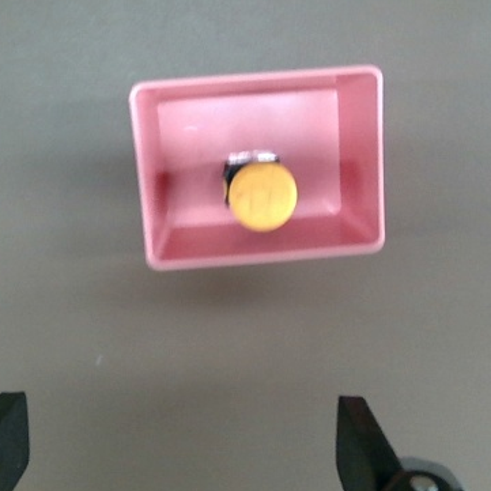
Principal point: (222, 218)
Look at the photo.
Estimate where the yellow button is relative to the camera in 3D, returning x, y, z in cm with axes x right, y up, z forward.
=> (2.1, 1.2, 29.8)
